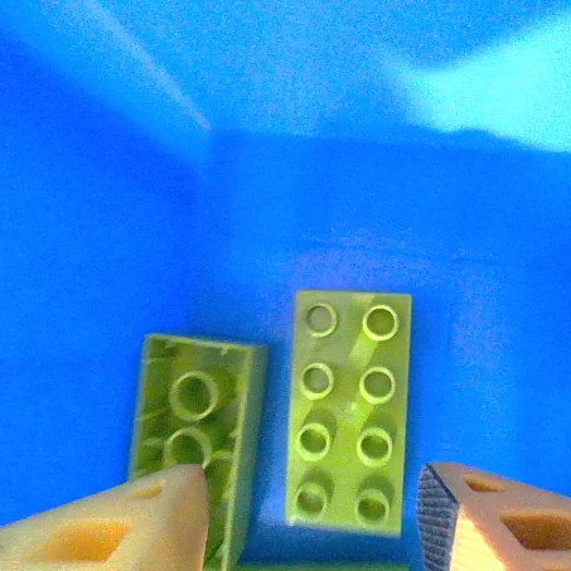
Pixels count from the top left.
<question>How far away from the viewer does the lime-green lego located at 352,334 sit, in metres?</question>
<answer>0.139</answer>
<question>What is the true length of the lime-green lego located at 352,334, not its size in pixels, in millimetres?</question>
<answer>65</answer>
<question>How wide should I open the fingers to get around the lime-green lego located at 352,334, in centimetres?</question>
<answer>3.2</answer>
